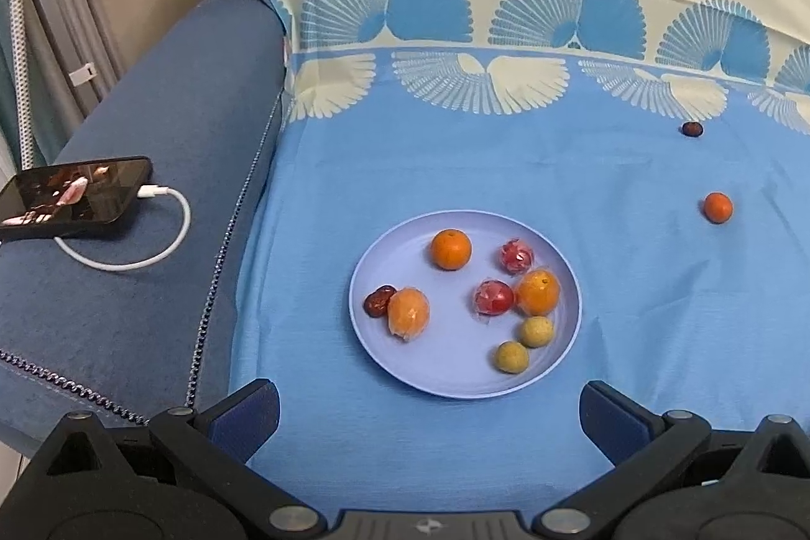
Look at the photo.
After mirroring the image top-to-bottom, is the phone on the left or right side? left
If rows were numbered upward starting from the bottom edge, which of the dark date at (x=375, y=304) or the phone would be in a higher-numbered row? the phone
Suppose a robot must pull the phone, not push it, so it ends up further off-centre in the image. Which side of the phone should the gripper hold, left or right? left
